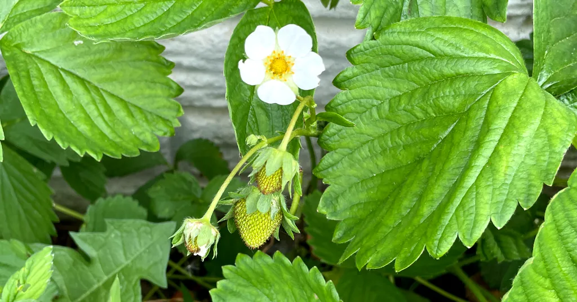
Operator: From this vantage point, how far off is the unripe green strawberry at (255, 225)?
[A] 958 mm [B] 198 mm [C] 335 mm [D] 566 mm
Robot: B
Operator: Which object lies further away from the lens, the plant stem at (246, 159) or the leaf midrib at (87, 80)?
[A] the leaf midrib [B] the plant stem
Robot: A
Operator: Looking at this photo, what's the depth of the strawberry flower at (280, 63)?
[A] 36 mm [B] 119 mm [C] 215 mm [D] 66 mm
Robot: C
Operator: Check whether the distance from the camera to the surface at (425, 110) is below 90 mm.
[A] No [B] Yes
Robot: A
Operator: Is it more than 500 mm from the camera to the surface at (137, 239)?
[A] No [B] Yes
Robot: A
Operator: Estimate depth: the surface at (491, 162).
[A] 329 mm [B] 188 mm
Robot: B
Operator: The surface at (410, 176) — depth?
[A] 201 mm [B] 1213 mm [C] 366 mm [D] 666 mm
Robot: A
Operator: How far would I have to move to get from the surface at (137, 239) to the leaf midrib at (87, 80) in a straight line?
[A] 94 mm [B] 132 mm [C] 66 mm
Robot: C
